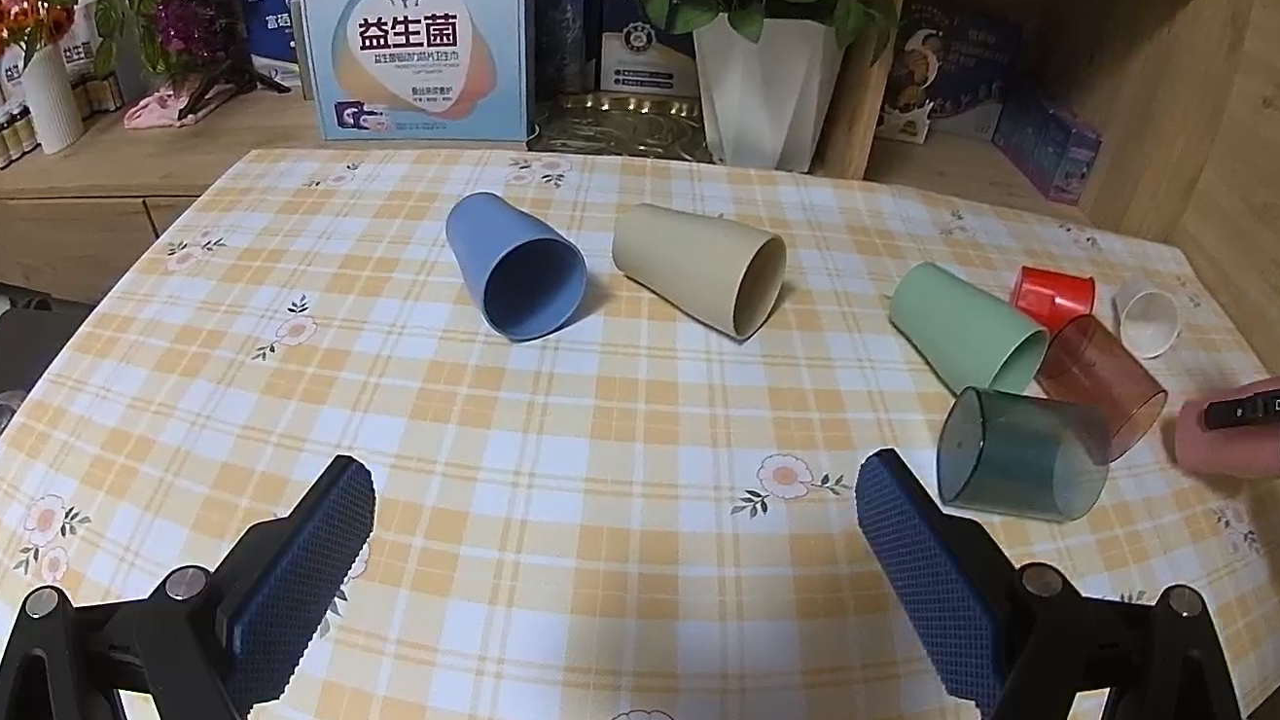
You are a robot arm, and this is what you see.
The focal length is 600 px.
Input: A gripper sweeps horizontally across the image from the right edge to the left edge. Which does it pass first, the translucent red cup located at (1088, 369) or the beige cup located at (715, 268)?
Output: the translucent red cup
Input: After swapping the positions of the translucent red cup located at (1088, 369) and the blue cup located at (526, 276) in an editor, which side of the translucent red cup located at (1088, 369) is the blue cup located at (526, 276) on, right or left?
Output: right
